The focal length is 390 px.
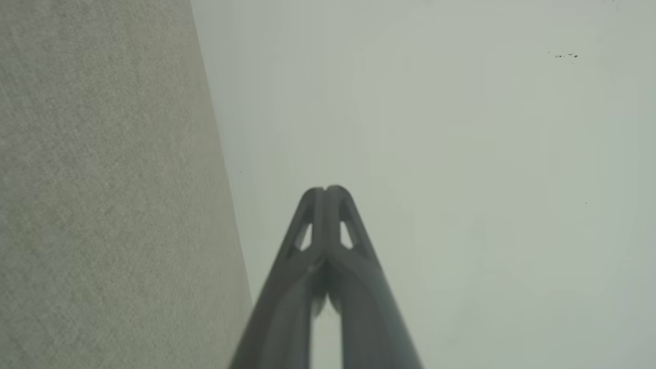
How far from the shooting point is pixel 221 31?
571 mm

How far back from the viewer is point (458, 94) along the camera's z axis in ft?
2.042

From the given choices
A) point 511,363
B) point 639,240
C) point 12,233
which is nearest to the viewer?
point 12,233

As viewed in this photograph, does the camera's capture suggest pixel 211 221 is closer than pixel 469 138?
Yes

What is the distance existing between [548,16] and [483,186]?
31.4 centimetres

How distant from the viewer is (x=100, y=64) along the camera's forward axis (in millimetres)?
217

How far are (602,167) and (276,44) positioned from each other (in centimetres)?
63.2

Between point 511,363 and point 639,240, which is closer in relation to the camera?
point 639,240

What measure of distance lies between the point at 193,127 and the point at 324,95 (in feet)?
1.028

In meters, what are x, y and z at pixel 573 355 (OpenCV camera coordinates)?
(0.593, 0.414, 0.903)

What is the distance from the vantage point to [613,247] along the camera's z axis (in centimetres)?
80.9

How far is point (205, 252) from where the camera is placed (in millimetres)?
374

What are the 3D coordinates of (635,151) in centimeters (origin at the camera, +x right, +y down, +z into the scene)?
(56.6, -6.1, 67.2)

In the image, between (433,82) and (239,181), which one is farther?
(239,181)

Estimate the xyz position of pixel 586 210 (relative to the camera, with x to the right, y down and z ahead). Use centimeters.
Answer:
(52.3, 5.4, 75.4)

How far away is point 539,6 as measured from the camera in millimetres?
539

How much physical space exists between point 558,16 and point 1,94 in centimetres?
65.2

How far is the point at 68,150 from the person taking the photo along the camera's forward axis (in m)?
0.194

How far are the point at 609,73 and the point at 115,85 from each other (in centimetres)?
69.6

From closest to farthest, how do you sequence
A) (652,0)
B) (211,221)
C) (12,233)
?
1. (12,233)
2. (211,221)
3. (652,0)

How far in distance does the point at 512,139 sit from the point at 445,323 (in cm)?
52.8

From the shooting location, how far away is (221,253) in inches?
16.33

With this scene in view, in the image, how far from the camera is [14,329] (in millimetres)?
166
